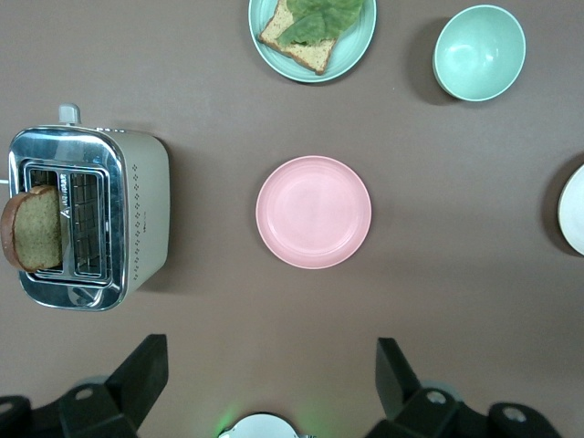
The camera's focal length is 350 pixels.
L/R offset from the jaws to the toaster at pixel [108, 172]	22.8 centimeters to the left
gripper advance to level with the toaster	29.3 centimeters
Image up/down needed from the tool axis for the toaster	Up
